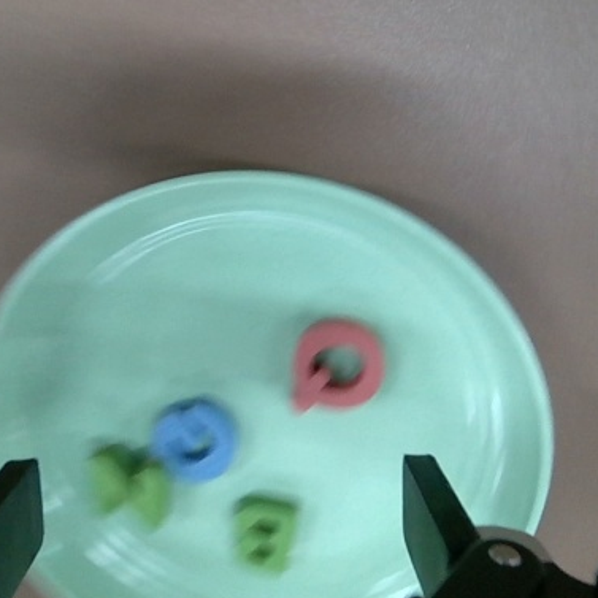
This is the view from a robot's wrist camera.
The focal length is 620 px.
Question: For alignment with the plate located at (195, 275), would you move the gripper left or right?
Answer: I'd say left.

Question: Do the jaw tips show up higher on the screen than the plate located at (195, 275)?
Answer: No.

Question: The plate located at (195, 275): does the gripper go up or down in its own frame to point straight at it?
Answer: Move the gripper up.

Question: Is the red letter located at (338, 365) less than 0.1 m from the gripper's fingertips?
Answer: Yes

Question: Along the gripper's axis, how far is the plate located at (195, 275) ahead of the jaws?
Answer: The plate located at (195, 275): 5.9 cm.

